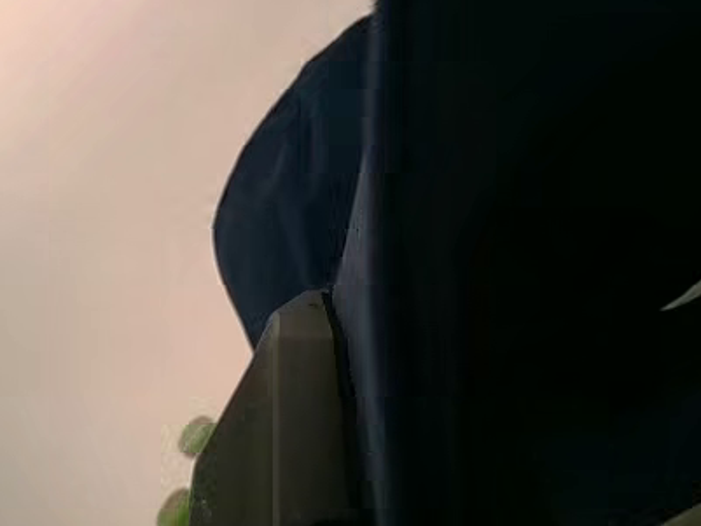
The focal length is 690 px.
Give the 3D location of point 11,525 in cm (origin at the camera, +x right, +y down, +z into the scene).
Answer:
(-44.4, 34.6, 85.8)

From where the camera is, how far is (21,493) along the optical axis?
82.4 cm

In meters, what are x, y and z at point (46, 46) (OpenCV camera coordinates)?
(-0.257, -0.184, 0.556)

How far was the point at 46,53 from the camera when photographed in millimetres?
560

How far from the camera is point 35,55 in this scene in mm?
560

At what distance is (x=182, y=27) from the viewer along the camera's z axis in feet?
1.804

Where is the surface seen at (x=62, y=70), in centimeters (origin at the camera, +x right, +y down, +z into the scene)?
(-24.7, -16.6, 56.7)

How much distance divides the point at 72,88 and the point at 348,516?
0.592 meters

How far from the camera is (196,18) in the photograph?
547 mm

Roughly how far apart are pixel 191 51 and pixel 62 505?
0.605 meters

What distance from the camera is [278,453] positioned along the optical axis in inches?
2.50

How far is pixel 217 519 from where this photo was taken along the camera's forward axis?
0.208ft

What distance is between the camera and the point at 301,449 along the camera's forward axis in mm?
64

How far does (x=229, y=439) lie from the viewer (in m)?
0.070
